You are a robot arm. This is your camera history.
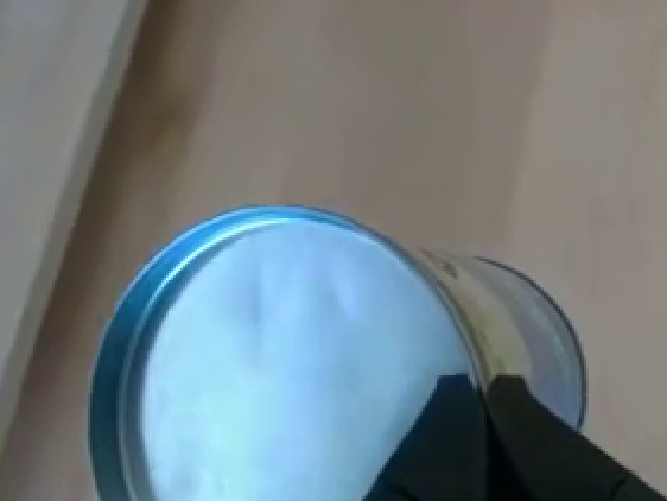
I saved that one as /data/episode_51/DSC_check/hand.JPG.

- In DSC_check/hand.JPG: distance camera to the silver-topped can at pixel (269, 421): 12.3 centimetres
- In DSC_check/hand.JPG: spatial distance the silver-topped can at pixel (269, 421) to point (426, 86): 23.1 centimetres
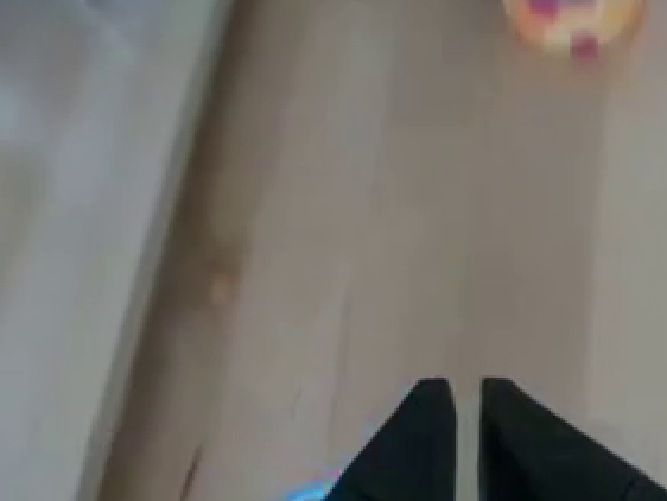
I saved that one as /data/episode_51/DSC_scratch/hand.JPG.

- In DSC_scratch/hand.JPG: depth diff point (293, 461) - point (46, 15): -7.2 centimetres
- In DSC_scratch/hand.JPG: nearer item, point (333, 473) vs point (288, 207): point (333, 473)
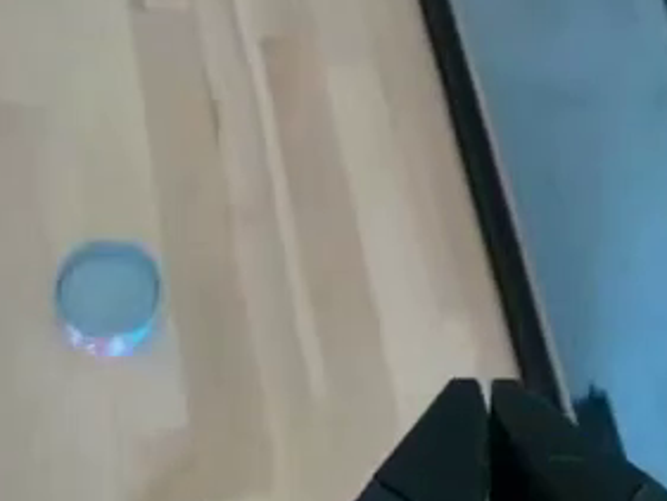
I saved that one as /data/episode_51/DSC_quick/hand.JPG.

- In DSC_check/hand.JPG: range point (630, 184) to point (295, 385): 21.5 centimetres
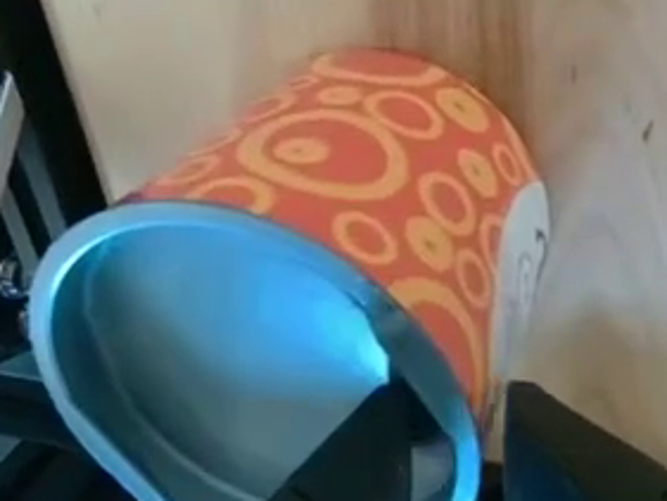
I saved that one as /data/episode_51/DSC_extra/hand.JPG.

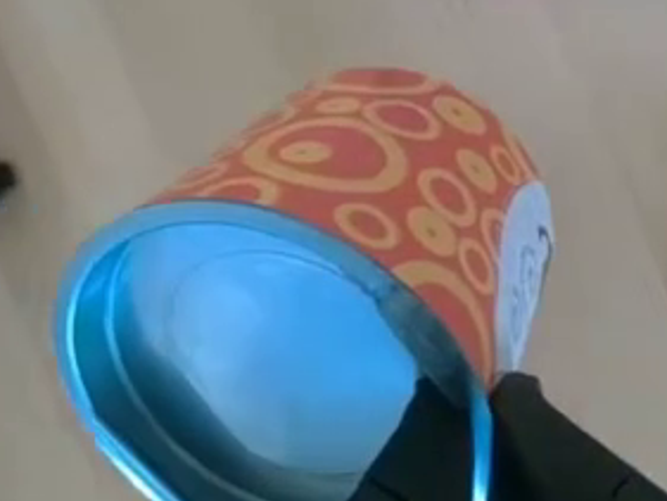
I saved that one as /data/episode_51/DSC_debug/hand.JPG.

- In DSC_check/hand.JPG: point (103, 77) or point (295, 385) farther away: point (103, 77)
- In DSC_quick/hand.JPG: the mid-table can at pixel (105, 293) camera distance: 49.2 centimetres
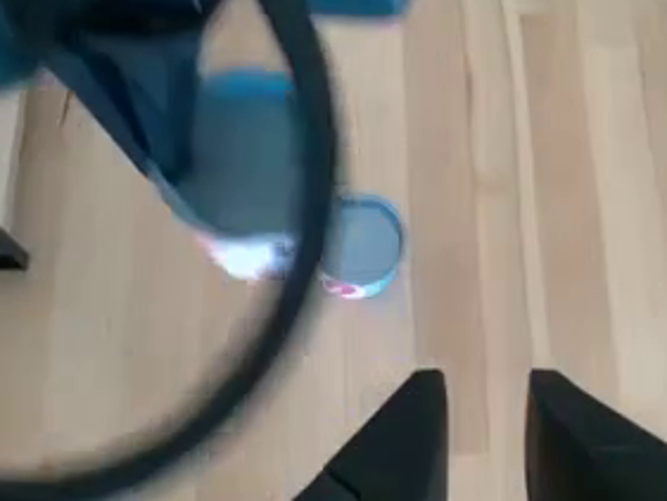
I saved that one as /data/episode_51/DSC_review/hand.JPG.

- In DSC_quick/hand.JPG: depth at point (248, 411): 51.2 centimetres
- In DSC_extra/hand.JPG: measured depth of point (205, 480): 12.3 centimetres
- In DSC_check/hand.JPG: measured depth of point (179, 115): 35.2 centimetres
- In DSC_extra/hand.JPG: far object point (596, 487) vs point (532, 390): point (532, 390)
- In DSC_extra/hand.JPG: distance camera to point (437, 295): 8.6 centimetres
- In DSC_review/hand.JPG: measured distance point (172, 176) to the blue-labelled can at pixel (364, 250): 25.3 centimetres
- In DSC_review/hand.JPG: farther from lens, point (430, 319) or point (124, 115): point (430, 319)
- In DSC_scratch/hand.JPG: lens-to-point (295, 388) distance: 30.5 centimetres
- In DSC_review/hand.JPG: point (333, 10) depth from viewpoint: 18.9 centimetres
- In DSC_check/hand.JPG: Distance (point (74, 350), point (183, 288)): 21.8 centimetres
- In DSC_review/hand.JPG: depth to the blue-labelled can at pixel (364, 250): 51.1 centimetres
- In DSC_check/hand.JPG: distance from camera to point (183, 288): 13.0 centimetres
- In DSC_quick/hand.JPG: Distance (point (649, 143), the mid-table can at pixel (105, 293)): 164.5 centimetres
